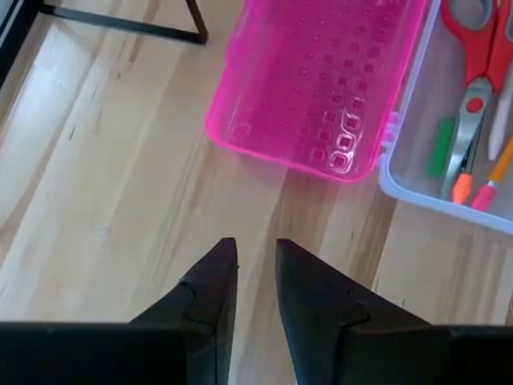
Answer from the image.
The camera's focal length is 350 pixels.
<question>How far in front of the end effector tip, along its axis, is the green eraser in millimeters? Tell me briefly.</question>
<answer>167 millimeters forward.</answer>
<question>How far in front of the end effector tip, along its axis, is the orange pencil in millimeters? Tell me briefly.</question>
<answer>135 millimeters forward.</answer>
<question>How far in front of the end effector tip, along its axis, is the red-handled scissors in millimeters? Tell me briefly.</question>
<answer>185 millimeters forward.</answer>
<question>Should the end effector go left or right so it's aligned with the red-handled scissors? Tell me briefly.</question>
<answer>Should be right.</answer>
<question>Where do I need to move, side to side and up and down, to be pointing at the green eraser in millimeters? Tell me briefly.</question>
<answer>Jog 153 millimeters to the right and 12 millimeters up.</answer>
